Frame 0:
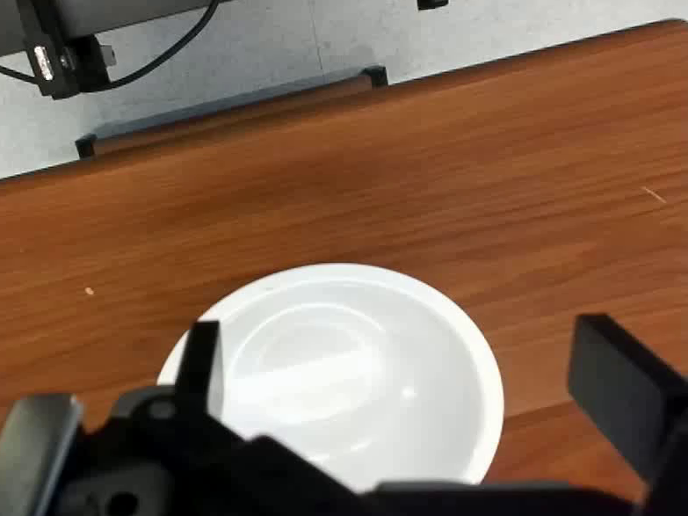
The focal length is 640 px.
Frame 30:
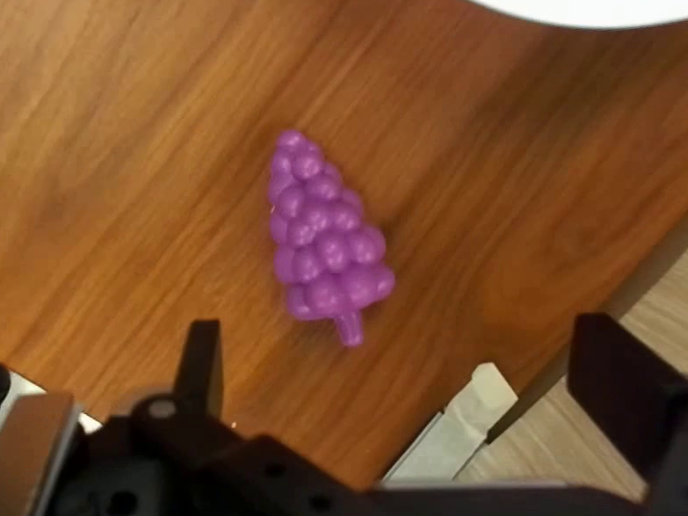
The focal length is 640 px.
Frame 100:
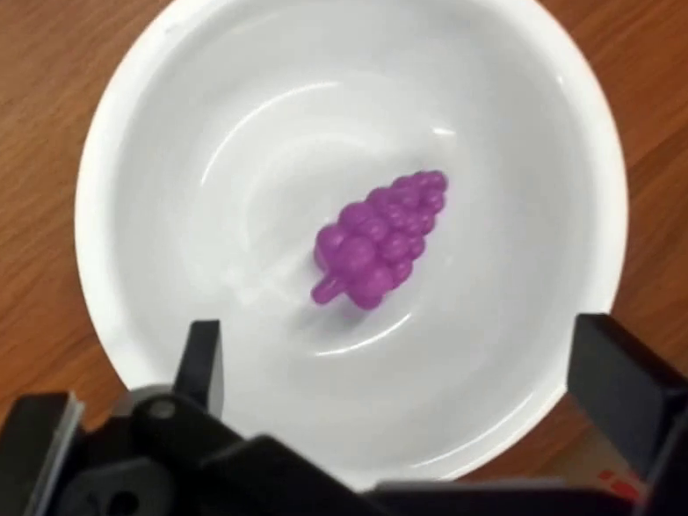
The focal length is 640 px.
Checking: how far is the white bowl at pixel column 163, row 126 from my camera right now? The white bowl at pixel column 163, row 126 has a depth from the camera of 24.6 cm.
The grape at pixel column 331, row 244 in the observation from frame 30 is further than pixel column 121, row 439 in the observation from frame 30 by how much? Seen from the camera, the grape at pixel column 331, row 244 in the observation from frame 30 lies further off than pixel column 121, row 439 in the observation from frame 30 by about 12.6 cm.
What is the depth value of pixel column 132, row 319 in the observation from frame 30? Pixel column 132, row 319 in the observation from frame 30 lies at roughly 26.3 cm from the camera.
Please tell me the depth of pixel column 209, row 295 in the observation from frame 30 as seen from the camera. The image puts pixel column 209, row 295 in the observation from frame 30 at a depth of 26.5 cm.
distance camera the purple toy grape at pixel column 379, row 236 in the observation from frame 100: The distance from the camera to the purple toy grape at pixel column 379, row 236 in the observation from frame 100 is 27.4 cm.
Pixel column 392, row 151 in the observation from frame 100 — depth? Relative to the camera, pixel column 392, row 151 in the observation from frame 100 sits at a depth of 30.2 cm.
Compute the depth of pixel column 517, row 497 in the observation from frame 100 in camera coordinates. Pixel column 517, row 497 in the observation from frame 100 appears at a camera distance of 9.6 cm.
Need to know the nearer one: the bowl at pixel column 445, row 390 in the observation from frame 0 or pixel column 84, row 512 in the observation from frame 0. Measured from the camera, the closer of the bowl at pixel column 445, row 390 in the observation from frame 0 and pixel column 84, row 512 in the observation from frame 0 is pixel column 84, row 512 in the observation from frame 0.
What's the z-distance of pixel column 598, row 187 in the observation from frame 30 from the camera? The distance between the lens and pixel column 598, row 187 in the observation from frame 30 is 27.2 cm.
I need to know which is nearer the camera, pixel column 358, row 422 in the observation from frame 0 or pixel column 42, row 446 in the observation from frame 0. Pixel column 358, row 422 in the observation from frame 0 and pixel column 42, row 446 in the observation from frame 0 differ in depth, and the closer of them is pixel column 42, row 446 in the observation from frame 0.
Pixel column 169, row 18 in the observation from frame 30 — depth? The depth of pixel column 169, row 18 in the observation from frame 30 is 23.3 cm.
